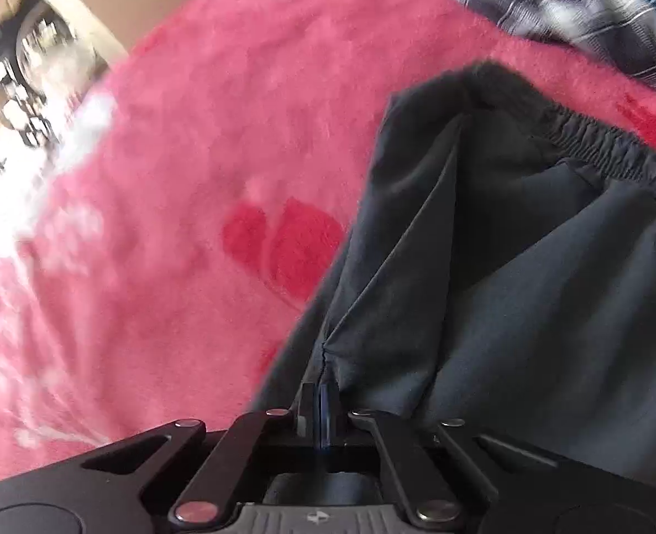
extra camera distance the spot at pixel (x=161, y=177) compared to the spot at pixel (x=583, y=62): 6 centimeters.
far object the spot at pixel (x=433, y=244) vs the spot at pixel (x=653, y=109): The spot at pixel (x=653, y=109).
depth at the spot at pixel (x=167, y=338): 20 centimeters.
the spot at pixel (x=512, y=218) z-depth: 14 centimeters.
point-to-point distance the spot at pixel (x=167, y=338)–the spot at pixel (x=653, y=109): 30 centimeters.
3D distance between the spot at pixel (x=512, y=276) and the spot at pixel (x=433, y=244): 3 centimeters.
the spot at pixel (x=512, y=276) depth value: 13 centimeters.
